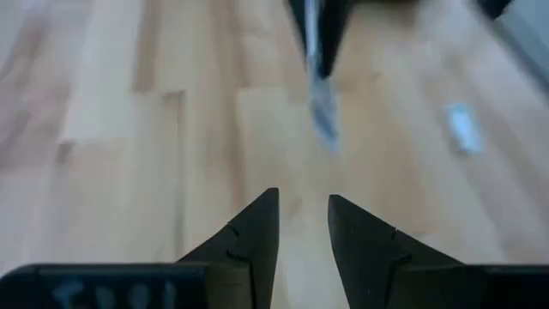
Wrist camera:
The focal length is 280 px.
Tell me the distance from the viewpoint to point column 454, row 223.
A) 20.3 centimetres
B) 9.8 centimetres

A) 20.3 centimetres

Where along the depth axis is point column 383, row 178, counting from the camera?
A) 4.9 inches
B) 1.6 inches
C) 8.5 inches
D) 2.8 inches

C) 8.5 inches

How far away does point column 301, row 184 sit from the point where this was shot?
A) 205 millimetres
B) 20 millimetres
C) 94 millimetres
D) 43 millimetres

A) 205 millimetres

